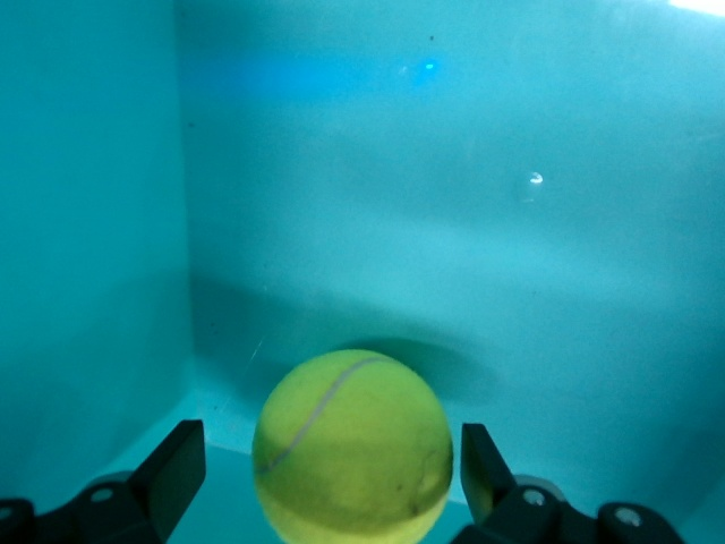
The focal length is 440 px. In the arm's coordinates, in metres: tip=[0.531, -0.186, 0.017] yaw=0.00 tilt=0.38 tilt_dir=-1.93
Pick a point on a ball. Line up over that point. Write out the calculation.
Ball: pixel (354, 444)
Going straight down, the gripper lands at: (336, 433)
Gap right in the picture ~ 0.010 m
Gap up in the picture ~ 0.021 m (measured in the arm's xy plane; from this camera angle, the point appears below the landing spot)
Picture right, in the arm's axes = (cos(yaw), sin(yaw)) = (cos(0.00), sin(0.00)) = (1.000, 0.000)
Picture up, in the arm's axes = (-sin(yaw), cos(yaw)) = (0.000, 1.000)
Move = gap right * picture right + gap up * picture up = 0.010 * (1.000, 0.000) + 0.021 * (0.000, 1.000) = (0.010, 0.021) m
New position = tip + move = (0.531, -0.186) + (0.010, 0.021) = (0.541, -0.165) m
Length of the move = sqrt(0.010**2 + 0.021**2) = 0.023 m
Lined up to begin with (within 0.02 m)? 0.023 >= 0.02, so no
